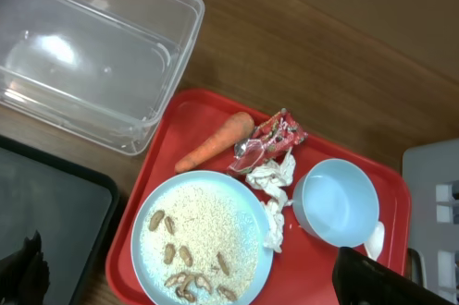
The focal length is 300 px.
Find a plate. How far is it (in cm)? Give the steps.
Position in the image: (204, 179)
Opposite edges: (131, 246), (262, 246)
Span in the image = 262 - 131 = 131 px
Physical span ≈ 17.2 cm
Distance from the camera = focal length * physical span / span in the image = 300 * 17.2 / 131 = 39.4 cm
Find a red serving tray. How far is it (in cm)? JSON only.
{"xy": [295, 298], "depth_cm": 40.4}
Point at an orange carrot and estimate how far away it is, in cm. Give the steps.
Position in the image: (236, 129)
Opposite edges: (177, 162), (252, 119)
Span in the image = sqrt((252 - 177)^2 + (162 - 119)^2) = 86 px
Physical span ≈ 11.9 cm
Distance from the camera = focal length * physical span / span in the image = 300 * 11.9 / 86 = 41.5 cm
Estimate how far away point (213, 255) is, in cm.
38.7
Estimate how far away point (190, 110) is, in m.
0.440
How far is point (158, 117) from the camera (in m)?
0.317
